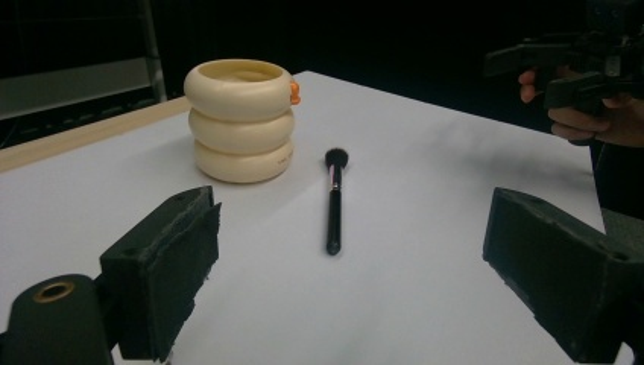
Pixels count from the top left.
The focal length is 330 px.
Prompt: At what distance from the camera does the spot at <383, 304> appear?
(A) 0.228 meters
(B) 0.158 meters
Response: (A)

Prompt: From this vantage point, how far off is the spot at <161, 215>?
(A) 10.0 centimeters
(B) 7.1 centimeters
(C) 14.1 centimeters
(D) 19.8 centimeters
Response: (B)

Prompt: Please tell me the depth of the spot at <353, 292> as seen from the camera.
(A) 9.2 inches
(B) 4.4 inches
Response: (A)

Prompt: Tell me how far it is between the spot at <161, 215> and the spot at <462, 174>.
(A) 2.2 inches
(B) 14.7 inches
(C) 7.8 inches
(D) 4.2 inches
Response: (B)

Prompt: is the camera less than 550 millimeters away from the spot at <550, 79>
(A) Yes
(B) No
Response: (A)

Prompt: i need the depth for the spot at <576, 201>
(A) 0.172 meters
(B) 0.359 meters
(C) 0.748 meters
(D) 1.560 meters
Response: (B)

